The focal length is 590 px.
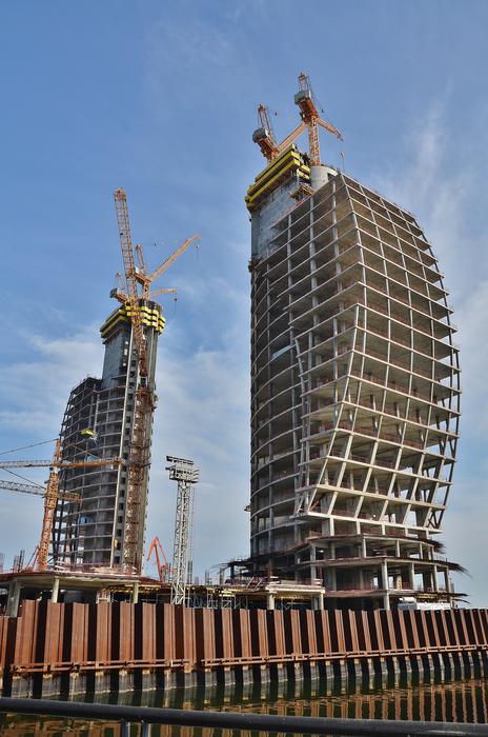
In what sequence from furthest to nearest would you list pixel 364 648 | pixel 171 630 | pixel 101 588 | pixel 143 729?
1. pixel 101 588
2. pixel 364 648
3. pixel 171 630
4. pixel 143 729

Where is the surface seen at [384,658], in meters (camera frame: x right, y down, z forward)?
(11.15, 23.00, 47.09)

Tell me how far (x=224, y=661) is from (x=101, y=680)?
818 cm

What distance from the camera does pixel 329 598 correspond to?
262ft

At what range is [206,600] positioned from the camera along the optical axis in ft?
221

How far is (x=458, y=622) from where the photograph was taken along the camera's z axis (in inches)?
2302

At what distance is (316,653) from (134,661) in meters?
14.7

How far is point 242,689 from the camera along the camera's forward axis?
1406 inches

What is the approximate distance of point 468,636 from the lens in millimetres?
58406

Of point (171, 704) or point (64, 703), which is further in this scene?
point (171, 704)

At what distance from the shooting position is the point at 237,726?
3.97m

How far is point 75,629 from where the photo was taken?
31.9 metres

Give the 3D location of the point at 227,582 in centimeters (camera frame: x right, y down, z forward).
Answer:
(-209, 2749, 7619)

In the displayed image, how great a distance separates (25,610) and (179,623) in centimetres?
961

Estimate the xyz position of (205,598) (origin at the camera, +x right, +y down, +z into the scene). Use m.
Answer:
(-4.44, 26.58, 68.62)

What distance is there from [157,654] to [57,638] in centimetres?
656

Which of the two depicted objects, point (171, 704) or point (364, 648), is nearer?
point (171, 704)

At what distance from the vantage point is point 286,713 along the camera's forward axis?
86.5 ft

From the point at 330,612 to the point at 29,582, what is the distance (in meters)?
45.2

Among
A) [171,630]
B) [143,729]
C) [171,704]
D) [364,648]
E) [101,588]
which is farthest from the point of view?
[101,588]

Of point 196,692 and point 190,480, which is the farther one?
point 190,480

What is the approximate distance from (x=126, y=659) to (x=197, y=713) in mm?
32821

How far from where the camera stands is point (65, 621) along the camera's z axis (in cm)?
3195
